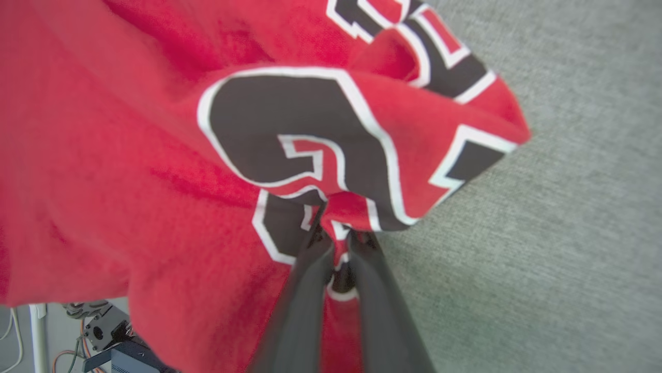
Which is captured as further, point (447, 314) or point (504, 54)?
point (447, 314)

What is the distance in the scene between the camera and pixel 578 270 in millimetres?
84

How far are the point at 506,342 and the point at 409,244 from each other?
0.175ft

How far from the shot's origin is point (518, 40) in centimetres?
7.7

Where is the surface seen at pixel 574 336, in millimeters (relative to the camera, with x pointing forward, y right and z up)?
(88, 91, -55)

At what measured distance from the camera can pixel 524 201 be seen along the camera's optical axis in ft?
0.28

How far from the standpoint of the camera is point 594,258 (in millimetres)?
82

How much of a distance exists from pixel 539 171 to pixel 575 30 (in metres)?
0.04

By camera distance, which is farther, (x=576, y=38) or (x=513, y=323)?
(x=513, y=323)

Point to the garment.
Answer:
(129, 130)

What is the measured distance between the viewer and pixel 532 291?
0.09 m

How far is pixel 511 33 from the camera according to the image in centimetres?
7.7

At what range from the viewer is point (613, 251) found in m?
0.08

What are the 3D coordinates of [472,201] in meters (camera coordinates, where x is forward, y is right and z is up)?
(0.088, 0.050, -0.005)

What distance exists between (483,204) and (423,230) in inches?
0.86

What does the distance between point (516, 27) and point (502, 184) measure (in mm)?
49

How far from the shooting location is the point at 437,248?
0.10 meters
